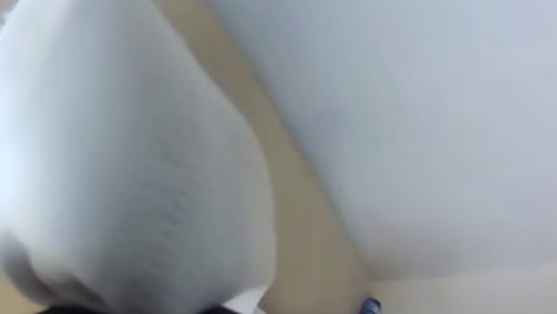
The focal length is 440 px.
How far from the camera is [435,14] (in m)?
0.580

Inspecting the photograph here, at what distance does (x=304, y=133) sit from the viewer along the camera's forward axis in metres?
0.811

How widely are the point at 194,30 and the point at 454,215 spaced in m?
0.832

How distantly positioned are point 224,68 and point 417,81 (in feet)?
1.279

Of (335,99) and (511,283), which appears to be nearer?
(335,99)

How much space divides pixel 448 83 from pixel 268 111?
350mm

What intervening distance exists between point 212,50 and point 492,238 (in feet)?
3.183

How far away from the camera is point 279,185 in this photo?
0.494 meters

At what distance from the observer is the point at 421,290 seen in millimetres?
1301

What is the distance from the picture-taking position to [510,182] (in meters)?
0.865

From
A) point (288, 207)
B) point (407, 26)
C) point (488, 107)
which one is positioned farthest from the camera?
point (488, 107)

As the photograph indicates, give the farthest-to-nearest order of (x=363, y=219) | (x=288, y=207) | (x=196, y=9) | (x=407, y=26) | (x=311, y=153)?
(x=363, y=219)
(x=311, y=153)
(x=407, y=26)
(x=288, y=207)
(x=196, y=9)

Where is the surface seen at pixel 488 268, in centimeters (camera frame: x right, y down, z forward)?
(66.2, 31.3, 122.1)

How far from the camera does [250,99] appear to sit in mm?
456

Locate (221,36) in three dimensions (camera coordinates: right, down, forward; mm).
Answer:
(-51, -117, 421)

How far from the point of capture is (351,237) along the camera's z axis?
1.133 m

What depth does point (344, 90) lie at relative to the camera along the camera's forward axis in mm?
720

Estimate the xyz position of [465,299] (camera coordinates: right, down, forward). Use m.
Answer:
(0.600, 0.408, 1.236)

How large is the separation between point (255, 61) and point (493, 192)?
60.2 centimetres

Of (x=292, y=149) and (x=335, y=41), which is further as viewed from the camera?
(x=335, y=41)

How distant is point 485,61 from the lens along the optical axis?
63.0cm

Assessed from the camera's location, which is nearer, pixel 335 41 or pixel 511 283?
pixel 335 41
